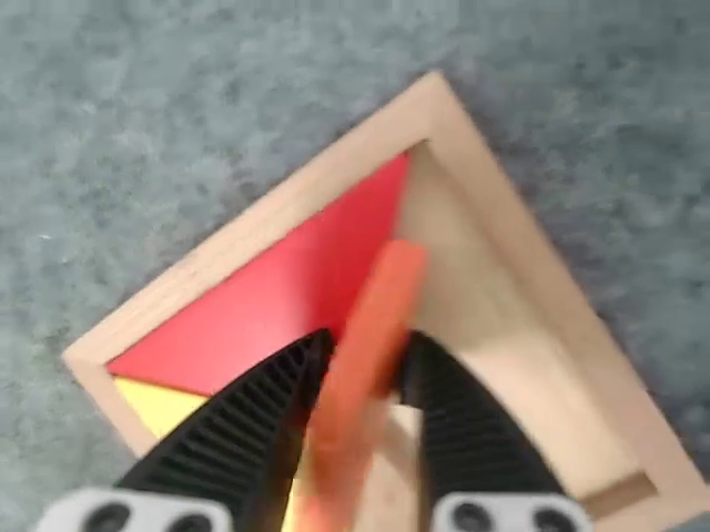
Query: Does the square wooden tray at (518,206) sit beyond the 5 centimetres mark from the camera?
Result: yes
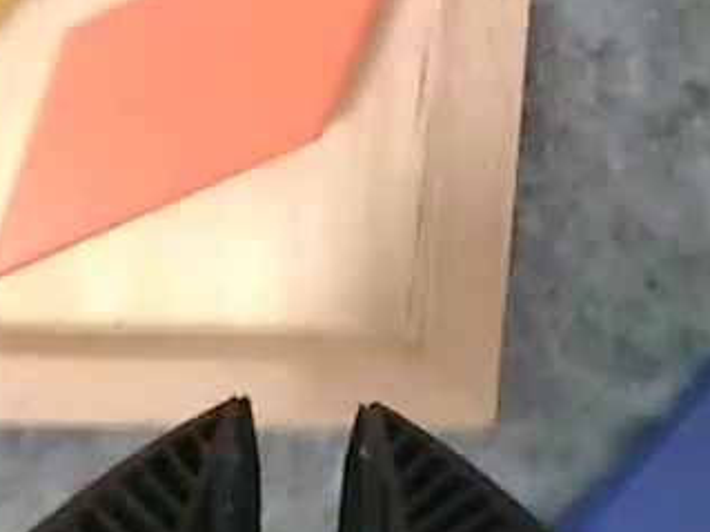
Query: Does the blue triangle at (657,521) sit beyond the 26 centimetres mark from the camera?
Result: no
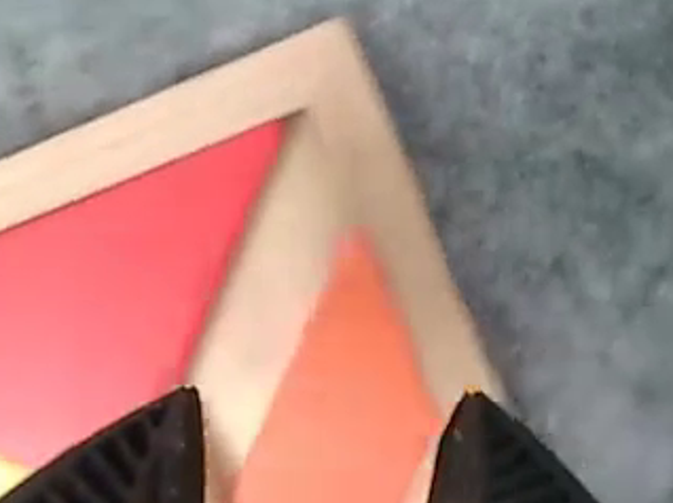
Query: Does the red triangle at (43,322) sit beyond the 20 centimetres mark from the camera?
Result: no
